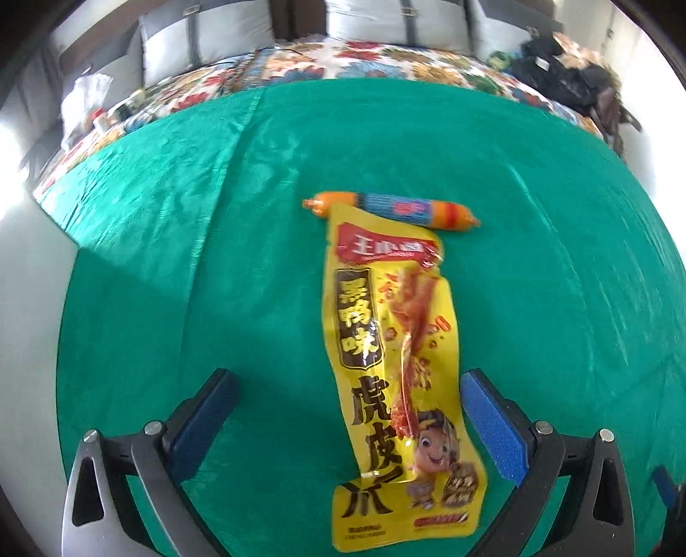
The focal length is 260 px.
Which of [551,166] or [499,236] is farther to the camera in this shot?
[551,166]

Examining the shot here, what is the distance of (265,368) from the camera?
0.370 feet

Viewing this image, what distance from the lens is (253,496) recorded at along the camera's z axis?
0.286 feet

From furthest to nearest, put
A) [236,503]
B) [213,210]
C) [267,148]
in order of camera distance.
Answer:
[267,148]
[213,210]
[236,503]

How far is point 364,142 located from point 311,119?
2.46 inches

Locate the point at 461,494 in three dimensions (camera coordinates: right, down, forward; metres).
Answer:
(0.048, 0.083, 0.079)

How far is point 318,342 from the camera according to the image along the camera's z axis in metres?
0.118

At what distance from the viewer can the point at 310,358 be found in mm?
115

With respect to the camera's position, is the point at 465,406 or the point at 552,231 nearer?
the point at 465,406

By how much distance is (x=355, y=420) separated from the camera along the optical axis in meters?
0.096

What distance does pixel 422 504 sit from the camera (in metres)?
0.078

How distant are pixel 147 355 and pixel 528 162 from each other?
331 millimetres

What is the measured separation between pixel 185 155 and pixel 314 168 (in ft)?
0.442

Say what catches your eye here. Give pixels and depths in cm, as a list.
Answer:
- green cover (172,279): 13.2 cm

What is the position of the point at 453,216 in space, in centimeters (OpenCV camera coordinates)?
(5.9, -4.4, 13.4)

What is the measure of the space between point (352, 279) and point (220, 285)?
72 millimetres

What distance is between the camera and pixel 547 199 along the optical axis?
0.528ft

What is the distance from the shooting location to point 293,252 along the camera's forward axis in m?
0.138
